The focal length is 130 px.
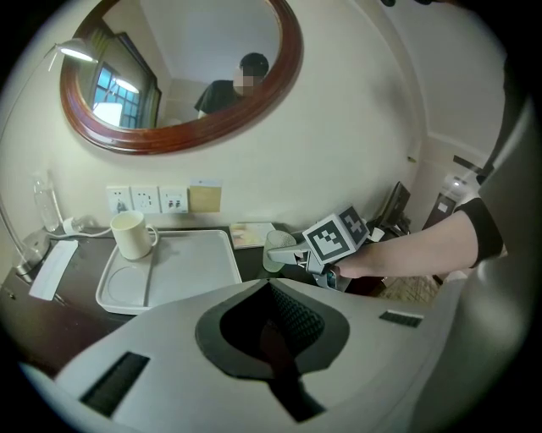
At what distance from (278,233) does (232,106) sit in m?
0.380

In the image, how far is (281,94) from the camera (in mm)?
321

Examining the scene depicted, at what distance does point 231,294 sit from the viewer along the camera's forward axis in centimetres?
7.7

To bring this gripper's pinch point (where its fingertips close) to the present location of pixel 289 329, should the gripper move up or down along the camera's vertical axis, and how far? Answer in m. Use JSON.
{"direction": "down", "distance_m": 0.031}

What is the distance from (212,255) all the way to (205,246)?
0.040 metres

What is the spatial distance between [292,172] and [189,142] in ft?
1.236

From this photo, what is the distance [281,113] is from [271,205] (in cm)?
35.0

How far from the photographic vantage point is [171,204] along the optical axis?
1.157 feet

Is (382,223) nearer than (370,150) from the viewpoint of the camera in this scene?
No

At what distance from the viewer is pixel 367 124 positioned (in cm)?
53.9

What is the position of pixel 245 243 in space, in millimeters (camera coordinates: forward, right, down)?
(397, -74, 97)

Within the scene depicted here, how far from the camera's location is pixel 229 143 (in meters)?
0.354

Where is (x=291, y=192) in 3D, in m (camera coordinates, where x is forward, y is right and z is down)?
(0.544, 0.101, -0.089)

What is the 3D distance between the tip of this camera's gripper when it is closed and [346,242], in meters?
0.114

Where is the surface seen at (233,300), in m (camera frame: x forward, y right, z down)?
(0.069, -0.022, 0.055)

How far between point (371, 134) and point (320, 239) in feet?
2.842

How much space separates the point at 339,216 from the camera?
168 mm

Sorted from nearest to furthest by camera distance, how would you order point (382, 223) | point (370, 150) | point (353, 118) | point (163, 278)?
point (163, 278), point (353, 118), point (370, 150), point (382, 223)

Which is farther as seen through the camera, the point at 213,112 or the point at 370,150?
the point at 370,150

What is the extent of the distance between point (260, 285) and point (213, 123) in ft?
1.272

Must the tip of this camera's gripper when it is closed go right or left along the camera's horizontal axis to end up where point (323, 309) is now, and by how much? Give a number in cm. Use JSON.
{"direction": "right", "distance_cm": 2.2}

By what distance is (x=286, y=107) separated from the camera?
364 millimetres

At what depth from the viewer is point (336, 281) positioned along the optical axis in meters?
0.210

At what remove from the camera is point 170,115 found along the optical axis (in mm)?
236

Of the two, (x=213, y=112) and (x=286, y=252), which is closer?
(x=286, y=252)

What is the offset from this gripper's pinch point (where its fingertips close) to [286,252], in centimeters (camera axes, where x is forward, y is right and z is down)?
(13.4, 2.8, 2.5)

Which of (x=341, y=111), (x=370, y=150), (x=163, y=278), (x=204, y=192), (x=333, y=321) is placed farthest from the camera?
(x=370, y=150)
